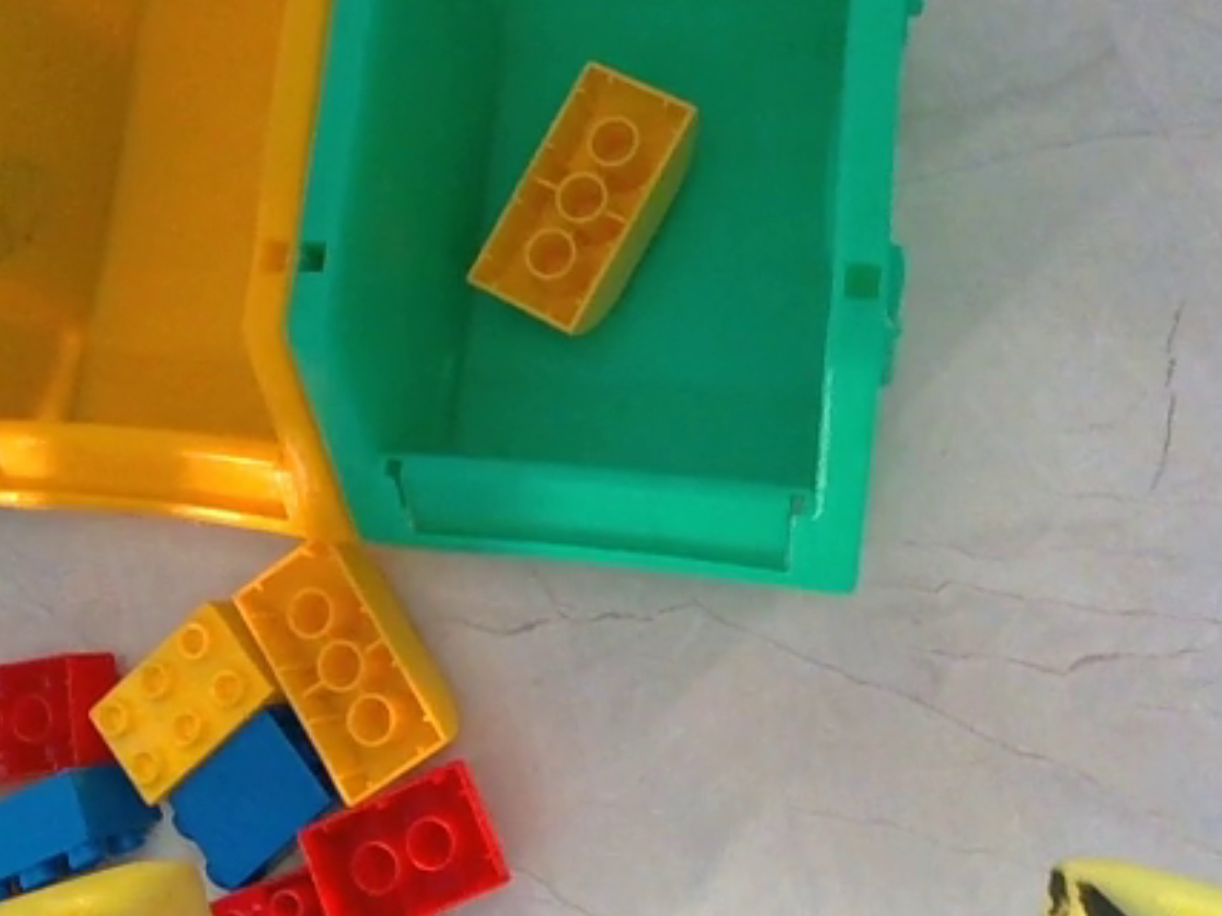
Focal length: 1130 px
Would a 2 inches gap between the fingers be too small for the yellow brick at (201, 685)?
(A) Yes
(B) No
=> B
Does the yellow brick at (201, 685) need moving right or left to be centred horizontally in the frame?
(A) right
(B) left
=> A
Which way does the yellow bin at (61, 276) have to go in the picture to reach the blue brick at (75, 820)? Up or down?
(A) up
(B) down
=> B
